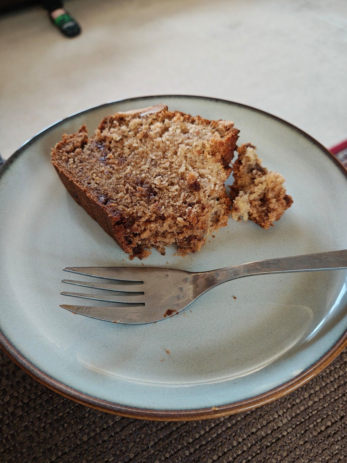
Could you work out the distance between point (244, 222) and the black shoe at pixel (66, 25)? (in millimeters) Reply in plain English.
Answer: The distance separating point (244, 222) and the black shoe at pixel (66, 25) is roughly 1258 mm.
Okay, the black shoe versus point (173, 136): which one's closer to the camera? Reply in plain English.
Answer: Between the black shoe and point (173, 136), the lens is nearest to point (173, 136).
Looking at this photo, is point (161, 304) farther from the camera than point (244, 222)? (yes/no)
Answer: no
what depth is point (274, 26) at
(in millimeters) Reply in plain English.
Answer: In this image, the depth of point (274, 26) is roughly 2040 mm.
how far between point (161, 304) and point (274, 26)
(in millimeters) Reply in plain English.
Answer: Point (274, 26) lies at a distance from point (161, 304) of about 1560 mm.
